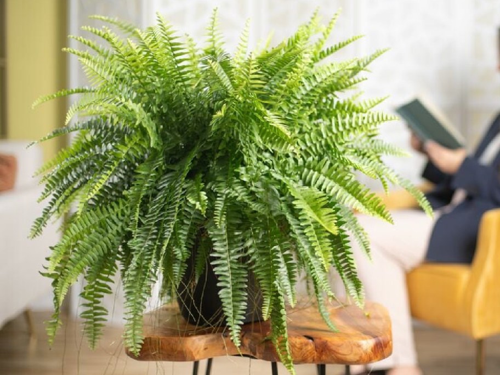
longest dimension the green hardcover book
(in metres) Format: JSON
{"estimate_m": 0.21}
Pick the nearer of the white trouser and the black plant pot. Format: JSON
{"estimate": "black plant pot"}
